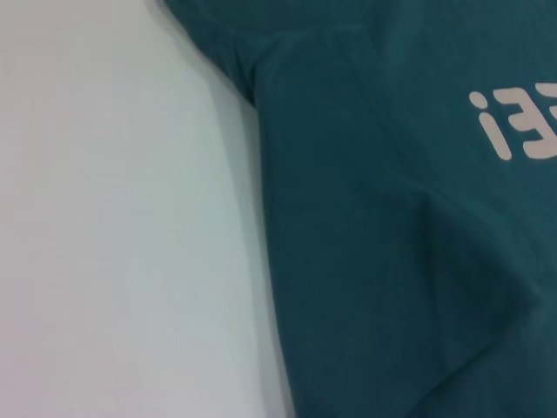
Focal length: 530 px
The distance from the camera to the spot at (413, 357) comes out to 0.229 m.
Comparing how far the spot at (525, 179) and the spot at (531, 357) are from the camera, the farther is the spot at (525, 179).
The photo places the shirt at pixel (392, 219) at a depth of 0.257 m.
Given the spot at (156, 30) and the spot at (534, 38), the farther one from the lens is the spot at (534, 38).
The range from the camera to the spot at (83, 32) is 0.274 m.
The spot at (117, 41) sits 0.278 m from the camera.
